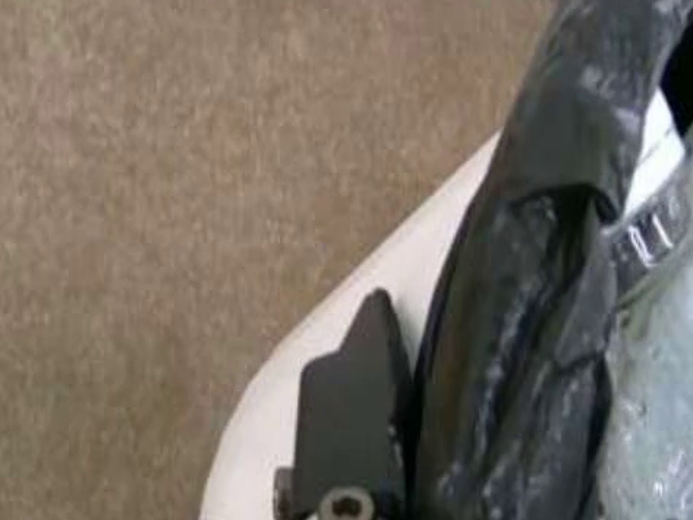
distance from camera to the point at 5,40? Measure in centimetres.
47.5 cm
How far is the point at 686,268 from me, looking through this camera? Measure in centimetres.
13.8 cm
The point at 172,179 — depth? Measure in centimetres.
48.7 cm
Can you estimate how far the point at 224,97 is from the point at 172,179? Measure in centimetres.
6.7 cm
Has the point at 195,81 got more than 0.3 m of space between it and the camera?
yes
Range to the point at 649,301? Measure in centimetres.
14.0 cm
